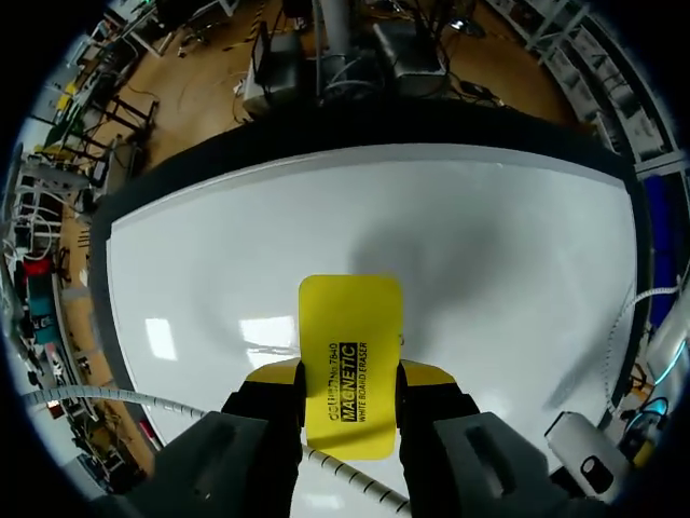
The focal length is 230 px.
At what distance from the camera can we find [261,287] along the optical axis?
0.176 meters

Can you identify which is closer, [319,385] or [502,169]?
[319,385]

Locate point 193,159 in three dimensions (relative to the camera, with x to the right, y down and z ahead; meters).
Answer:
(-0.169, -0.113, 0.182)

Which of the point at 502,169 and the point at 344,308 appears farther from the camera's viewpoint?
the point at 502,169

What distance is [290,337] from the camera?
176 mm

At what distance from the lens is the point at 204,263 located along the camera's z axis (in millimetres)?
179

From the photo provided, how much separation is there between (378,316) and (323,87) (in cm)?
83.5

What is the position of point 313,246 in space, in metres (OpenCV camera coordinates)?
(-0.029, -0.014, 0.174)

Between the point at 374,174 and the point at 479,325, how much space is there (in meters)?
0.154

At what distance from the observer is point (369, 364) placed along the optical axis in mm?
92

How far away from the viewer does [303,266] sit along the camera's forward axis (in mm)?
174

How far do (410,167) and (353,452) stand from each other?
0.649ft

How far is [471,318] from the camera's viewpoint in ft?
0.552

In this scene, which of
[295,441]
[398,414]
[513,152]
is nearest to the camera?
[295,441]

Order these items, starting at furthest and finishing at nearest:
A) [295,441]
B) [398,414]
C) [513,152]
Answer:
[513,152], [398,414], [295,441]

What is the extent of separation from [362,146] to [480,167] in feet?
0.347

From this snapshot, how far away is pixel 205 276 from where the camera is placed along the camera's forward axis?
0.588ft

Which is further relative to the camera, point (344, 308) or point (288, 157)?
point (288, 157)

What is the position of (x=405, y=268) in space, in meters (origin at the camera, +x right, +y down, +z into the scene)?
(0.042, 0.003, 0.170)

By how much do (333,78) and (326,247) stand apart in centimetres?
79.8

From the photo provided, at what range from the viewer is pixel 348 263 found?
0.565 feet

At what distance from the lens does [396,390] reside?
0.089 metres

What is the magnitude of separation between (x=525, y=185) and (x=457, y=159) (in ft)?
0.258
